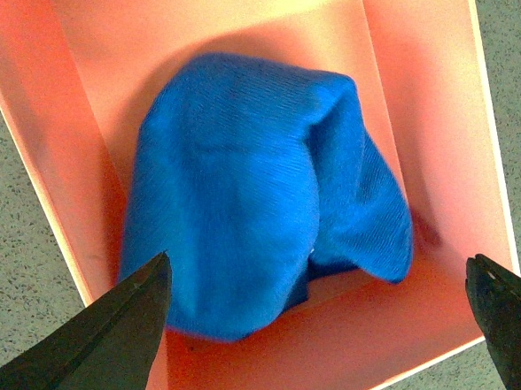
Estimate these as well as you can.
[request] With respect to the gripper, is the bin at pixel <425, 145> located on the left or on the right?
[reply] Right.
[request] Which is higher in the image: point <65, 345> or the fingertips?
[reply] The fingertips.
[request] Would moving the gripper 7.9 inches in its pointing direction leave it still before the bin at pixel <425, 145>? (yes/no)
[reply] No.
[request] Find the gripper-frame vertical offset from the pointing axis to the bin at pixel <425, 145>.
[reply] Down: 1.2 inches.
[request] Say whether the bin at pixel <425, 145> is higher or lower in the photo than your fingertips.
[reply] Higher.
